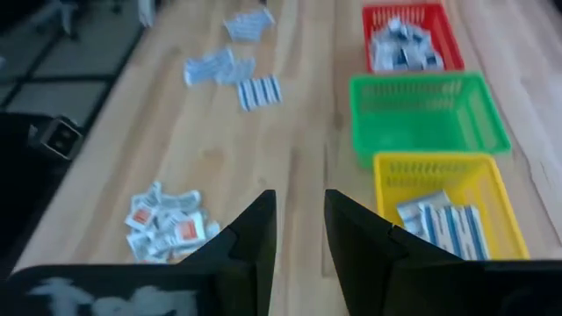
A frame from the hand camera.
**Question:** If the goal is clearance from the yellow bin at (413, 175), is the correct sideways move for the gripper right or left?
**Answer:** Left.

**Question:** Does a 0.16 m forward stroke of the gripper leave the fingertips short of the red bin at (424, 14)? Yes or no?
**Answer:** Yes.

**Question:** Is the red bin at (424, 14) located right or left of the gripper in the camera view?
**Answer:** Right.

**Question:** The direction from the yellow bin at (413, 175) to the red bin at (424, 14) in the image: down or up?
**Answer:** Up.

